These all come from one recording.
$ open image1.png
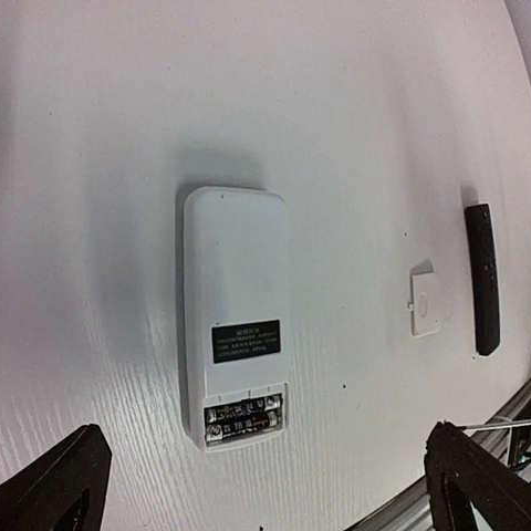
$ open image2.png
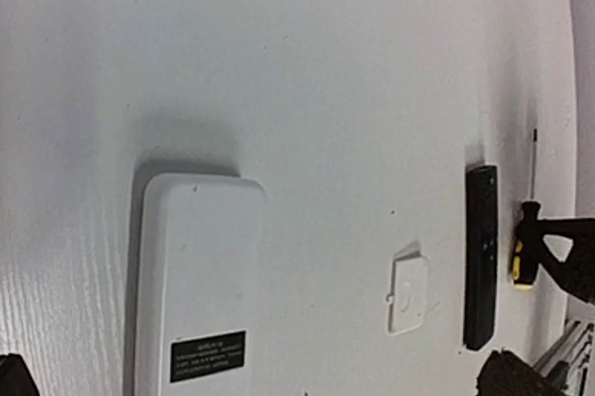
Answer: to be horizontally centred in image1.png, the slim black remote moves left.
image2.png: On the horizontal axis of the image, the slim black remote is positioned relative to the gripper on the right.
